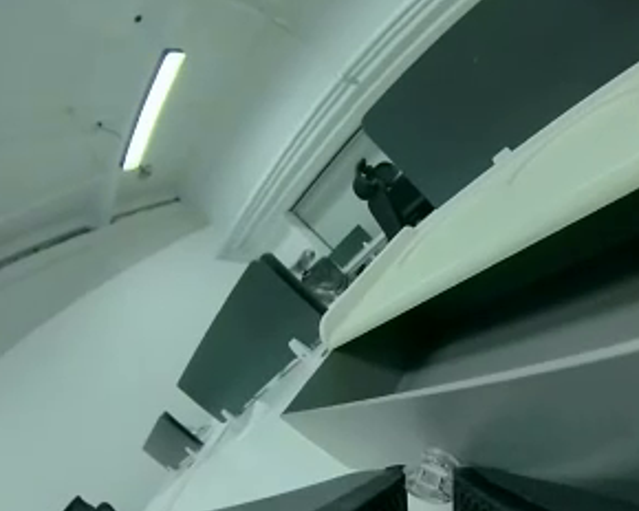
Find out if the spot at x=386, y=192 is farther than 300 cm from the camera
Return a boolean.

False

Camera-to-spot at x=452, y=168 range?

Roughly 50 cm.

Give me the depth of the spot at x=239, y=168.

Roughly 416 cm.

For this image, determine the depth of the spot at x=256, y=106.

Roughly 376 cm.

what's the real distance the spot at x=239, y=168 to the spot at x=386, y=192

Roughly 303 cm.

